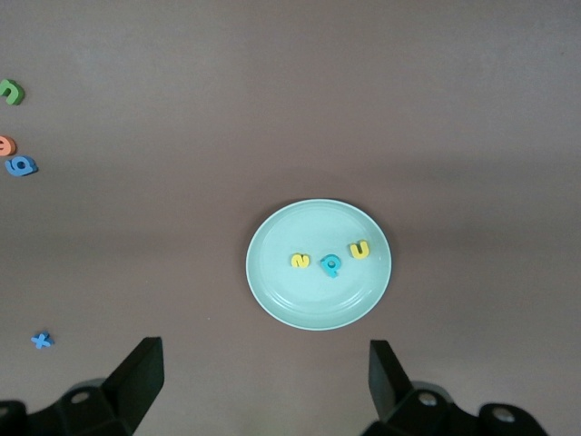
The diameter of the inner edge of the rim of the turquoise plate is 7.4 inches.
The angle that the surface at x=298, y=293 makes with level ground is 2°.
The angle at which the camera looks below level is 72°.
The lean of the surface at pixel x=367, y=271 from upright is 70°.
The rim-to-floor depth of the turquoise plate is 0.7 inches.
